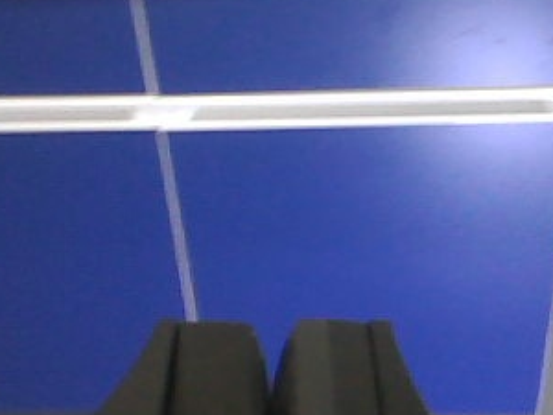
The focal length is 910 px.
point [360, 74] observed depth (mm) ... 805
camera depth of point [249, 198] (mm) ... 886
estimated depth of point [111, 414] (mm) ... 94
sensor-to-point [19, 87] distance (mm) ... 822
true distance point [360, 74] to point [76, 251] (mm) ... 336
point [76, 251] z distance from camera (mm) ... 912
